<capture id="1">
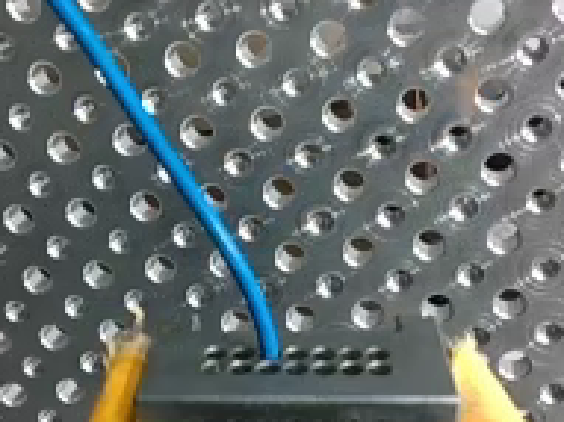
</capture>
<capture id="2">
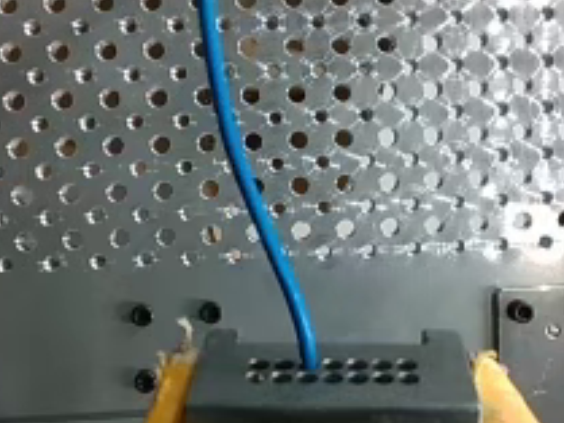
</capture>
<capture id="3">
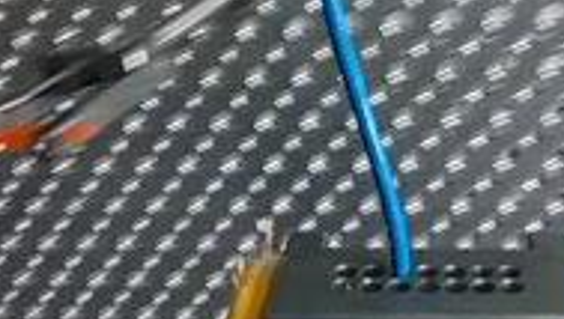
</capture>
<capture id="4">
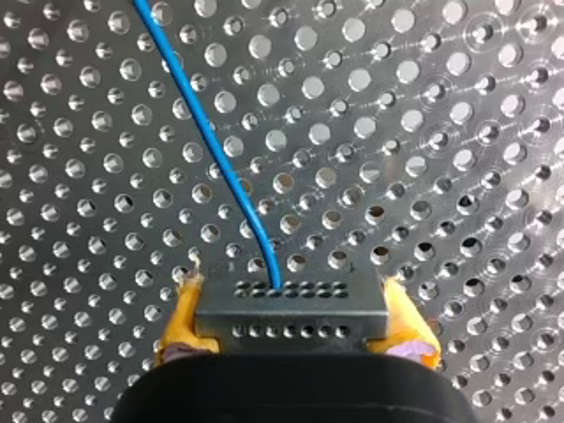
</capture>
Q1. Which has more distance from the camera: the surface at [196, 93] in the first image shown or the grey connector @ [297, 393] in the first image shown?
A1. the surface at [196, 93] in the first image shown

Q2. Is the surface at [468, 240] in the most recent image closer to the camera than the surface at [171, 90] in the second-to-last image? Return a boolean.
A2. true

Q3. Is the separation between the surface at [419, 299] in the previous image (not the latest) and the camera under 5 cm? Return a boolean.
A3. false

